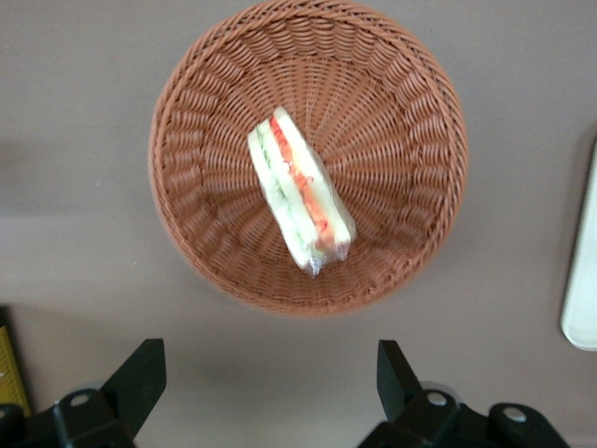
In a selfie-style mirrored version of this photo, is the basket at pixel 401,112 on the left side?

yes

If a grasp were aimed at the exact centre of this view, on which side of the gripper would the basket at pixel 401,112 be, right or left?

right

